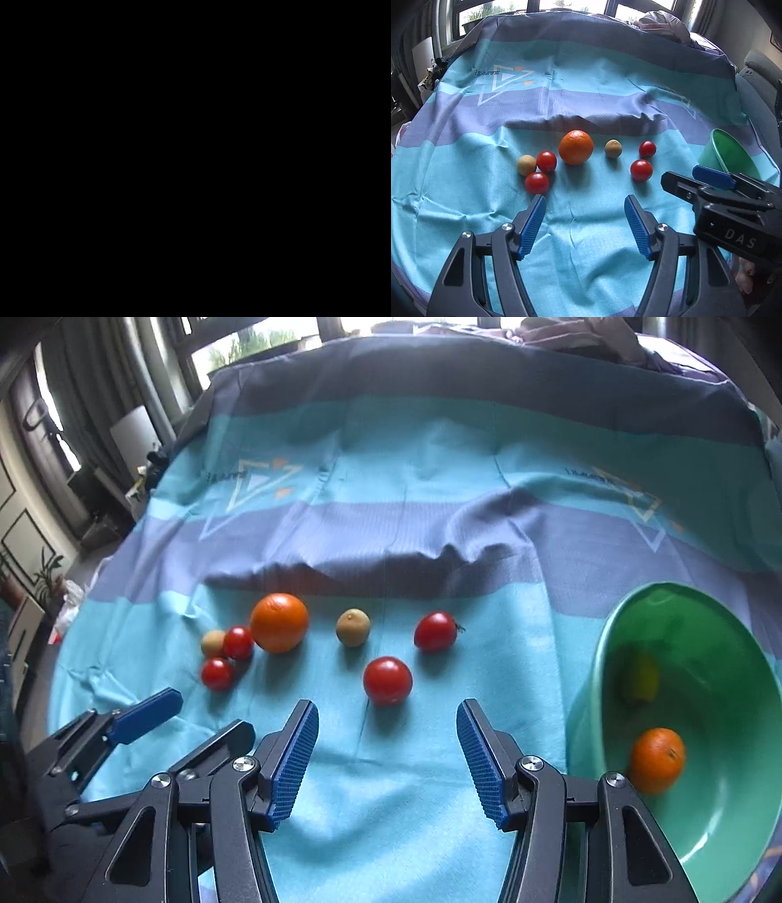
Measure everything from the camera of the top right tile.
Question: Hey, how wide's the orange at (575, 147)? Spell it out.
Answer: forty-five millimetres

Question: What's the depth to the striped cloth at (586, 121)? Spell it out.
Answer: two hundred twenty-three millimetres

